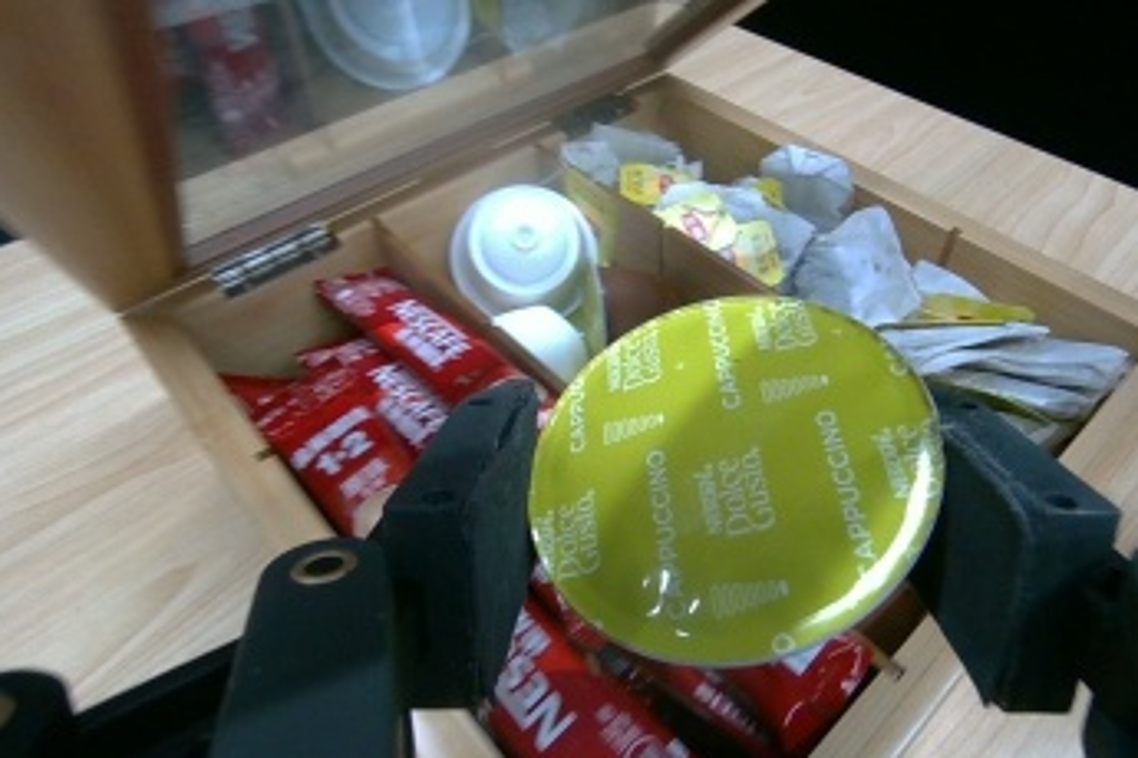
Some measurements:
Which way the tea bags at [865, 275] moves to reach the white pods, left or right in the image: left.
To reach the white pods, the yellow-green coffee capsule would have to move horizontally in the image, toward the left.
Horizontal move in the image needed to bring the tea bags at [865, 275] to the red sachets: left.
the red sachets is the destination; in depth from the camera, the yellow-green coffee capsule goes farther
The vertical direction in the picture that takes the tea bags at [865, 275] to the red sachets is down.
